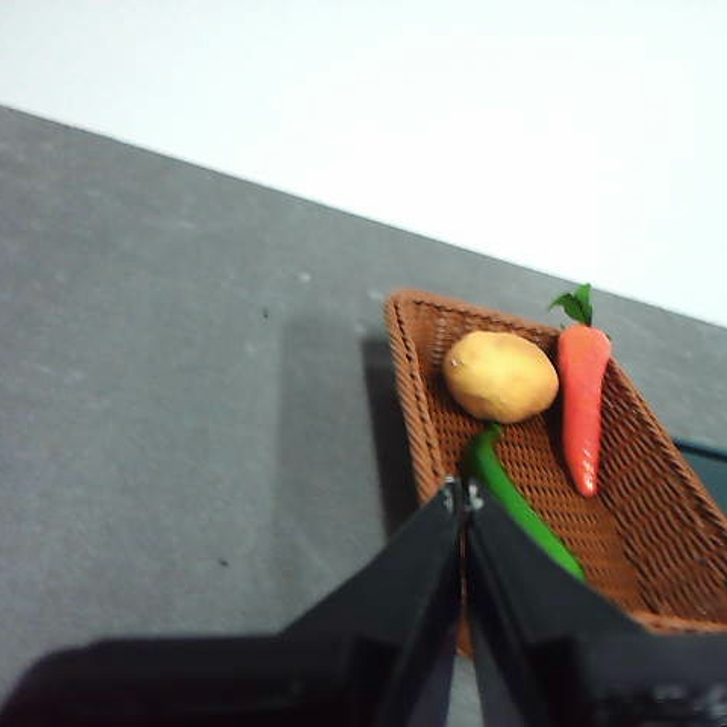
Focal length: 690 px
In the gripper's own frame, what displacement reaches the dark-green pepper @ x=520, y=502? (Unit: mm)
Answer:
Right 32 mm / down 132 mm / forward 213 mm
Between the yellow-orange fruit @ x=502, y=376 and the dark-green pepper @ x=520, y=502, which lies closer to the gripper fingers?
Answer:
The dark-green pepper
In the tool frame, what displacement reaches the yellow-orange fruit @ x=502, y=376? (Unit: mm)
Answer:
Right 26 mm / down 94 mm / forward 307 mm
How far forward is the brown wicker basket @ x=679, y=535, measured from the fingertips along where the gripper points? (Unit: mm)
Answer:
About 232 mm
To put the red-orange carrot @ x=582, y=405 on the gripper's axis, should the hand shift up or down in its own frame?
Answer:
Down
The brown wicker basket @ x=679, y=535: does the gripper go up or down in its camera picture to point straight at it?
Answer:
Down
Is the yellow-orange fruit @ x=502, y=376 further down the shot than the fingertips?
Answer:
No
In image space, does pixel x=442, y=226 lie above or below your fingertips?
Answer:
Above
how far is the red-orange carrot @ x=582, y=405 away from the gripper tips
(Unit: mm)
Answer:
About 357 mm
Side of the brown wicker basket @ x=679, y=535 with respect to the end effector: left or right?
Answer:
Right
